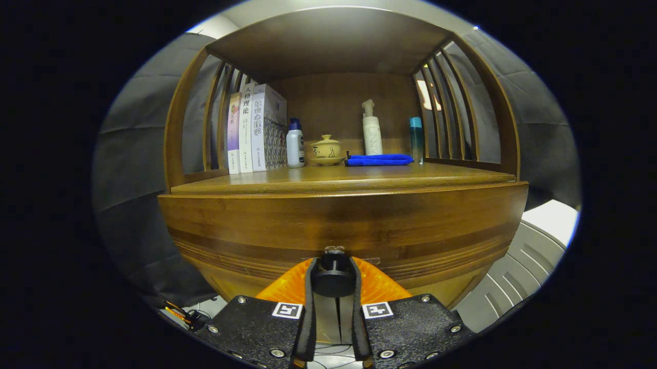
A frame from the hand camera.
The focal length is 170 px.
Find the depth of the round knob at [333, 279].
It's roughly 11.3 cm from the lens.
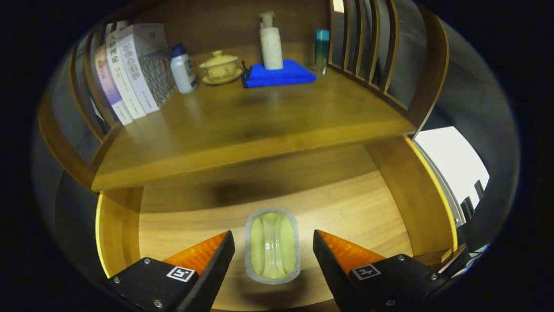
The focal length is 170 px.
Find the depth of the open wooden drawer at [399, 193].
It's roughly 22.9 cm from the lens.
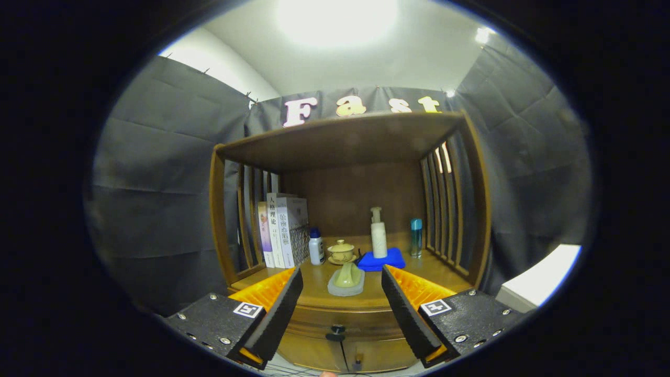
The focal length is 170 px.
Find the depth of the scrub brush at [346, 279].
It's roughly 31.4 cm from the lens.
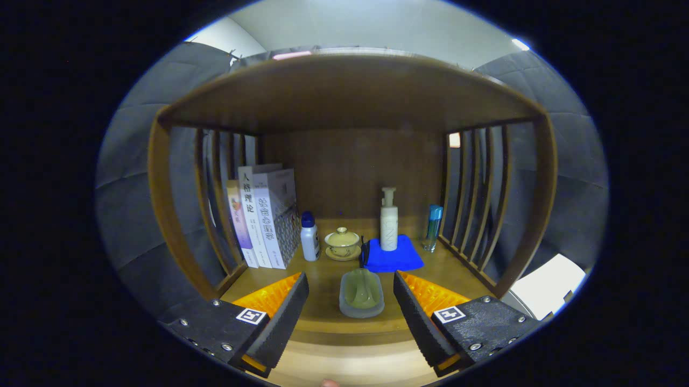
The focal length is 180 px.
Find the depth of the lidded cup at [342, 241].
It's roughly 39.1 cm from the lens.
